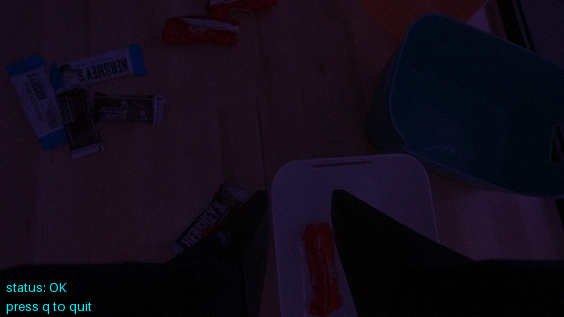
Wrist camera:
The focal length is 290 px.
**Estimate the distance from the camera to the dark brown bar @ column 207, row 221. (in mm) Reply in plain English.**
It's about 282 mm away.

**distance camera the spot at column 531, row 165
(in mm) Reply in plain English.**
Estimated at 312 mm.

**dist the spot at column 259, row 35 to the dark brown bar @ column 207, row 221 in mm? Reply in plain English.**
Roughly 222 mm in a straight line.

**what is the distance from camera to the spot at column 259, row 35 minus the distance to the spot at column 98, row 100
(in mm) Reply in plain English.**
About 53 mm.

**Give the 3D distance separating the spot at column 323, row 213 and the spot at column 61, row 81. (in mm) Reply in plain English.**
About 303 mm.

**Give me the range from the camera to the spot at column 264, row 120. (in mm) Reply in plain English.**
Around 321 mm.

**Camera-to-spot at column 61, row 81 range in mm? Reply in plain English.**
Estimated at 291 mm.

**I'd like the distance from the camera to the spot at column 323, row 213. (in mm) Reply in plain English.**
305 mm, roughly.

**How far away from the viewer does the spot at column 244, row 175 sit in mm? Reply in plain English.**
I'd estimate 305 mm.

